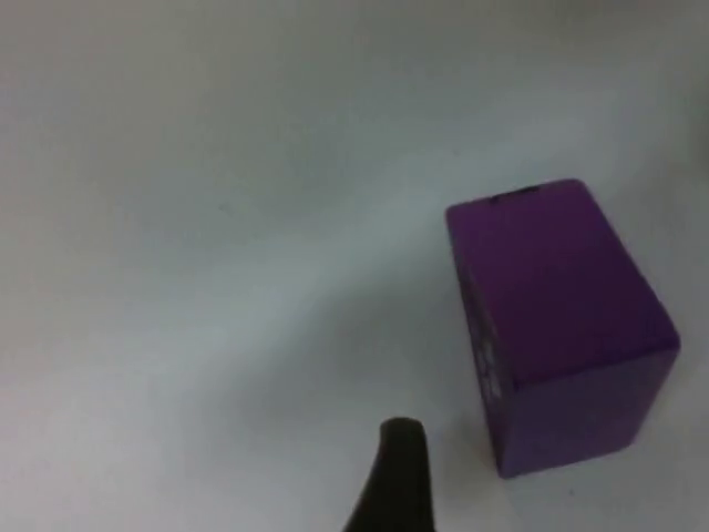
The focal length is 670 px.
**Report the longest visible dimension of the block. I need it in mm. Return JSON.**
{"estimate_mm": 61}

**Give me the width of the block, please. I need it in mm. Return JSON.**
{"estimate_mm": 37}

